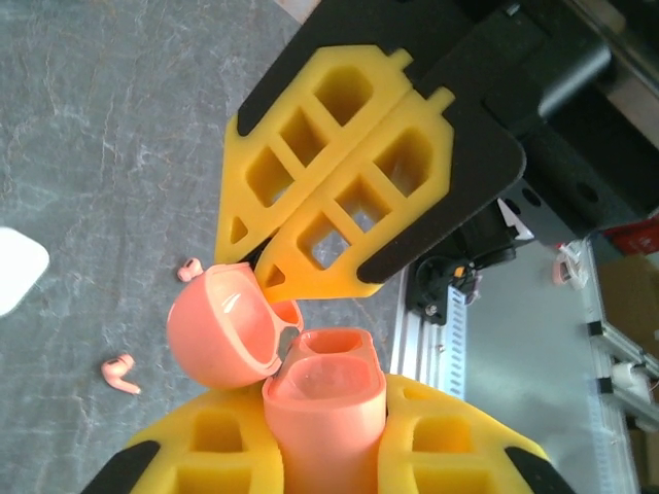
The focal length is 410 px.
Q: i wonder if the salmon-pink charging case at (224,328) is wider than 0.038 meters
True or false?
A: false
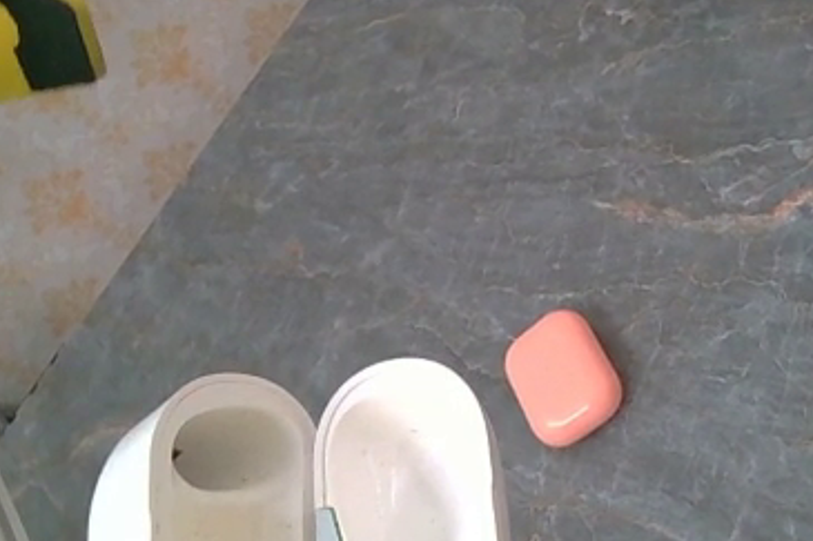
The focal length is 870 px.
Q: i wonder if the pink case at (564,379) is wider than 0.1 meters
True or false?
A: false
